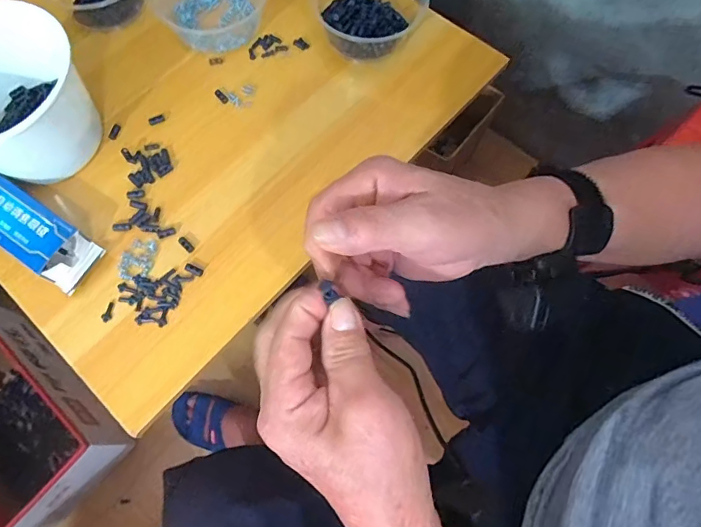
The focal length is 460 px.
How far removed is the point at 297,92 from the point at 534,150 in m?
0.74

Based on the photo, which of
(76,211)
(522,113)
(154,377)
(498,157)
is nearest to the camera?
(154,377)

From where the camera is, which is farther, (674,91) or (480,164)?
(480,164)

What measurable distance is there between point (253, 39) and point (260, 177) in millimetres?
196

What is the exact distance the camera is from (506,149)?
113.9cm

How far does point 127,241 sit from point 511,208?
0.38 m

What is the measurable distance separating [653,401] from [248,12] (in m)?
0.58

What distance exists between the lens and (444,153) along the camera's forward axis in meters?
1.17

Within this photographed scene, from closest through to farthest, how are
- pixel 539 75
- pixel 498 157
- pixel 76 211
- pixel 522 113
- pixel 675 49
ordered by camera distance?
1. pixel 76 211
2. pixel 675 49
3. pixel 539 75
4. pixel 522 113
5. pixel 498 157

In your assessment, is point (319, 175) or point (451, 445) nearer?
point (451, 445)

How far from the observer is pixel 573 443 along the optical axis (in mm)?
375

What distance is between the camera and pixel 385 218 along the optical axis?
23.6cm

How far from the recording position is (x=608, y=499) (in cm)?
28.6

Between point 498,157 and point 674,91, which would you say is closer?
point 674,91

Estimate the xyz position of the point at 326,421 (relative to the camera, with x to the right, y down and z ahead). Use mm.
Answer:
(-12, 74, 220)

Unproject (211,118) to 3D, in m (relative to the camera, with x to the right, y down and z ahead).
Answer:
(-0.163, -0.170, 0.524)

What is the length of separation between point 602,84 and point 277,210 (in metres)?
0.72

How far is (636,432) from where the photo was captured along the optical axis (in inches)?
11.83

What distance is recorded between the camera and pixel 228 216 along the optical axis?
488mm

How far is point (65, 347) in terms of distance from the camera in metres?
0.43

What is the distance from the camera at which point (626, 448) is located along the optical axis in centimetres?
29.4

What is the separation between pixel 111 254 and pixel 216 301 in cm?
12.3

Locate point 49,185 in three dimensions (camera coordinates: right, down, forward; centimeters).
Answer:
(-33.4, -8.6, 48.7)
